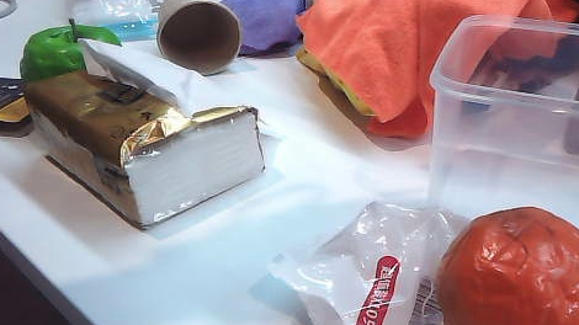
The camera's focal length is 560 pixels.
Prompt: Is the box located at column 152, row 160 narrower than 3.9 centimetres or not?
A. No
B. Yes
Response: A.

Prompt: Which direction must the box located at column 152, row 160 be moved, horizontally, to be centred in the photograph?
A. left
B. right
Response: B.

